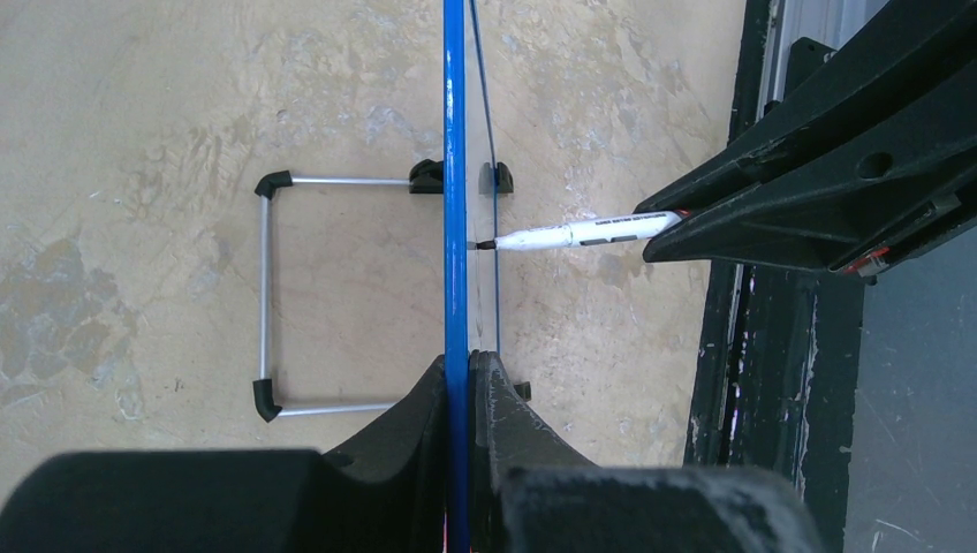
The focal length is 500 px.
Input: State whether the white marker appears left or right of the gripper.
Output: right
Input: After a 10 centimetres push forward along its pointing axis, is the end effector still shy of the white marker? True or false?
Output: false
